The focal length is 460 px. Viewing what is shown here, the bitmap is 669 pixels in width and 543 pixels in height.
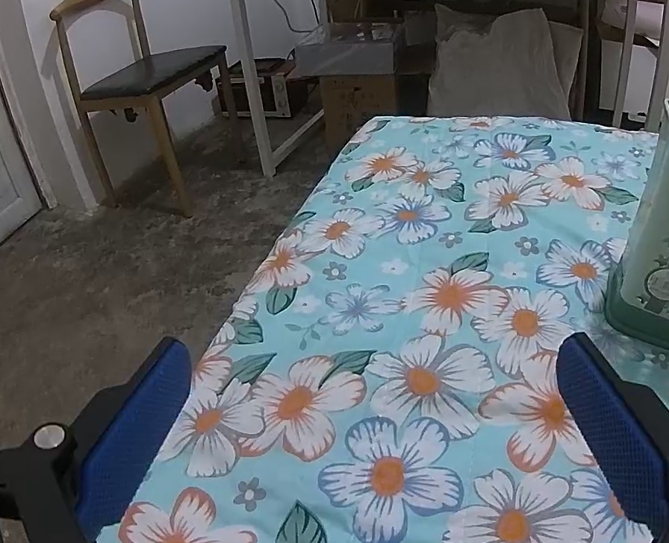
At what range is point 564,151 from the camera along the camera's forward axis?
0.383 metres

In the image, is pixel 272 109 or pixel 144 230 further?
pixel 272 109

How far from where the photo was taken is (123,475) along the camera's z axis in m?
0.078

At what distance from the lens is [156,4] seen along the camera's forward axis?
4.545ft

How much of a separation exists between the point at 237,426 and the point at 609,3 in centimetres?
187.3

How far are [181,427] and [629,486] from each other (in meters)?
0.241

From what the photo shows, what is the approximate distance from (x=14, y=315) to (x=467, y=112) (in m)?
1.504

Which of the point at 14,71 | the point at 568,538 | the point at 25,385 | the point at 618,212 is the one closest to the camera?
the point at 568,538

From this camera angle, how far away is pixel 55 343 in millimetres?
978

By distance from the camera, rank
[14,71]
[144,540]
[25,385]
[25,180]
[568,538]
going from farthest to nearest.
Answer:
[25,180] > [14,71] > [25,385] > [144,540] > [568,538]

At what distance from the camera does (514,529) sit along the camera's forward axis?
0.178 meters

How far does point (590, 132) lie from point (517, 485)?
1.208ft

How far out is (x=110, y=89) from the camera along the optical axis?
1.124 meters

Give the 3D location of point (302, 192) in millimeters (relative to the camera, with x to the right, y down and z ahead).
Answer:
(-98, -235, 1349)

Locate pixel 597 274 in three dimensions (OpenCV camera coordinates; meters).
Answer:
(0.184, 0.006, 0.286)

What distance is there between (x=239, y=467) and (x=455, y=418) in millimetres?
116

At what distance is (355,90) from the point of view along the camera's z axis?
1.259 meters

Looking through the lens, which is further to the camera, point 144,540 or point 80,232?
point 80,232

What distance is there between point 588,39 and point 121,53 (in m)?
1.714

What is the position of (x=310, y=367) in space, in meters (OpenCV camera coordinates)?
(-0.014, 0.055, 0.259)

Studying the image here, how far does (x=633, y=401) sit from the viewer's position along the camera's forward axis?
2.98 inches

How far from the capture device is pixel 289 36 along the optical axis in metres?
2.032

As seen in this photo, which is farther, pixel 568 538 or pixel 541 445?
pixel 541 445
